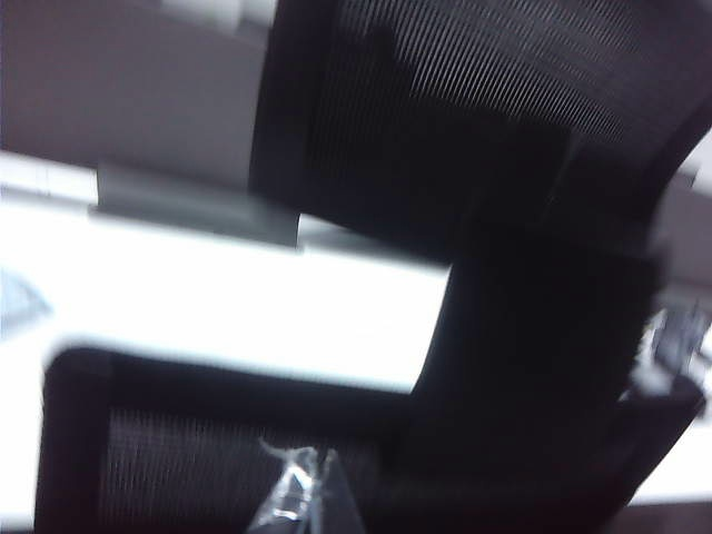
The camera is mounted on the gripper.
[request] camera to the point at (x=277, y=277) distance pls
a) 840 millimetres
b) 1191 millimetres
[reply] a
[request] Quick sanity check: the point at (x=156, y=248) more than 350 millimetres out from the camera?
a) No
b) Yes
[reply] b
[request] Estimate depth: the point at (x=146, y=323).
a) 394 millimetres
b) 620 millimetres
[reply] b
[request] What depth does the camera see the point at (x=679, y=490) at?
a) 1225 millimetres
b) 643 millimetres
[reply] b
